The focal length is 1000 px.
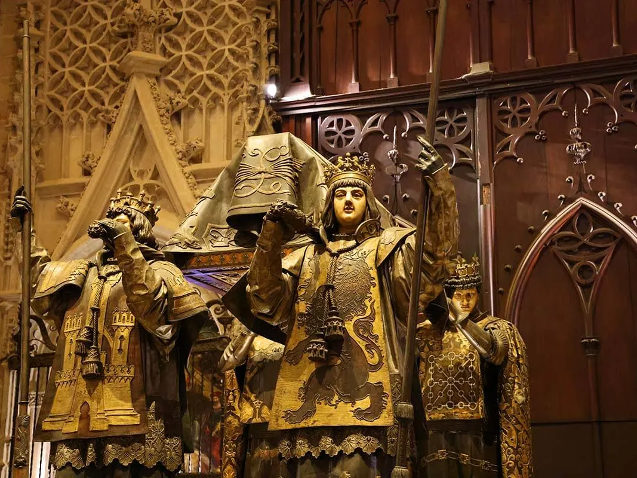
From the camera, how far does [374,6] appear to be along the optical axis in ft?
22.7

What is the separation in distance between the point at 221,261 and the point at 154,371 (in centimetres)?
113

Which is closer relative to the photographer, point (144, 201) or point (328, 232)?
point (328, 232)

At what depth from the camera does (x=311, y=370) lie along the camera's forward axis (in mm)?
3654

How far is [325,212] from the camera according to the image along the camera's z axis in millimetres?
3973

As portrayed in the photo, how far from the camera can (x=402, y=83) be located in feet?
22.0

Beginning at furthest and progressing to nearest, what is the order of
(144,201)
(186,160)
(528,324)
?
1. (186,160)
2. (528,324)
3. (144,201)

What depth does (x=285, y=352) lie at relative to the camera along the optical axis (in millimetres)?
3751

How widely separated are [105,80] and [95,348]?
147 inches

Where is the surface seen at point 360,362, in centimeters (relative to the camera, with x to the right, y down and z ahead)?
(15, 45, 361)

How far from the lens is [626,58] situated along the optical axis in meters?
6.10

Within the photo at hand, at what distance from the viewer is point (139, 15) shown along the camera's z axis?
293 inches

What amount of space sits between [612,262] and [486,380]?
1.35 m

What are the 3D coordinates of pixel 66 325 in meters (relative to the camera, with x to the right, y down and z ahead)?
(-1.11, 0.38, 4.42)

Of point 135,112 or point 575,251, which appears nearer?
point 575,251

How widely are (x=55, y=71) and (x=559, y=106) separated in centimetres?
381

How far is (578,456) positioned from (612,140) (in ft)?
6.24

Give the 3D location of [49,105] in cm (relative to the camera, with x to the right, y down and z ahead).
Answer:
(-203, -101, 759)

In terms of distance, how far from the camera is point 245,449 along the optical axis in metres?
4.79

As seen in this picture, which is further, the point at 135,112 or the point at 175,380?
the point at 135,112

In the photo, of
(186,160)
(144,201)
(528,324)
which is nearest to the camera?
(144,201)

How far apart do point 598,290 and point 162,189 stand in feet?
10.3

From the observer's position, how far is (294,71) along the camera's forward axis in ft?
22.6
